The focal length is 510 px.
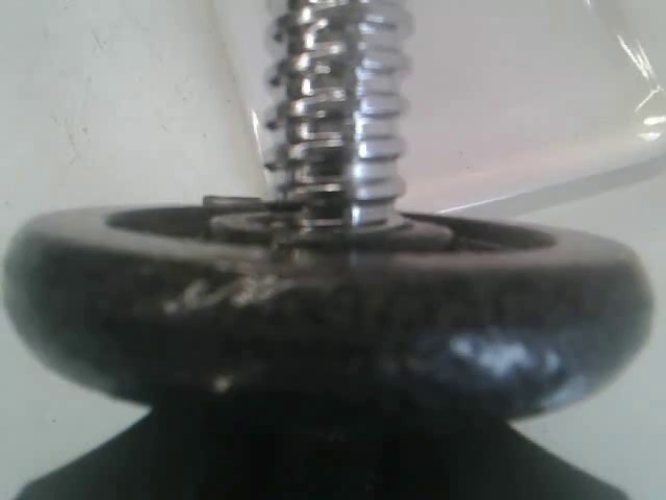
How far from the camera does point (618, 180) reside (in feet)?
0.797

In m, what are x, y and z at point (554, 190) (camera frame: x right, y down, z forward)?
(0.101, -0.017, 0.235)

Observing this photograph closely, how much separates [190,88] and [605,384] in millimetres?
209

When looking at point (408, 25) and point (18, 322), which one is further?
point (408, 25)

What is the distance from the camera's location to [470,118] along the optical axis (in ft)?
0.795

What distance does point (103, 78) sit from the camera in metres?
0.219

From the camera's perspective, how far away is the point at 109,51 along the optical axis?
0.736 ft

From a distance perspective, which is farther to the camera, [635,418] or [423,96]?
[423,96]

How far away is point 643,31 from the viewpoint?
0.924 ft

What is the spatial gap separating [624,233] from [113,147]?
8.81 inches

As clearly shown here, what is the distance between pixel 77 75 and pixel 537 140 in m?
0.207

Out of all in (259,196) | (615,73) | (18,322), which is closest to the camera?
(18,322)

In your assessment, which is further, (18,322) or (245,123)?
(245,123)

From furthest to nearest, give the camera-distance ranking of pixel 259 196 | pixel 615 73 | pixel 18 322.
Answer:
pixel 615 73
pixel 259 196
pixel 18 322

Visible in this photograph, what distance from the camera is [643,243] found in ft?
0.763

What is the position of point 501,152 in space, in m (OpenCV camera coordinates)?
(0.078, -0.035, 0.237)

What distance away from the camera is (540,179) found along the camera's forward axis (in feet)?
0.772

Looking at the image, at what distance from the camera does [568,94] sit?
257 mm

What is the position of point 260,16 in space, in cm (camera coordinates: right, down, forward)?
(-3.4, -10.0, 24.4)

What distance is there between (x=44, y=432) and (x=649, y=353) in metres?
0.229

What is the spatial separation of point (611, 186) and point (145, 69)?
0.218 m

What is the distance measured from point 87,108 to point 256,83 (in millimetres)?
71

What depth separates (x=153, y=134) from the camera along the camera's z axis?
0.213 m
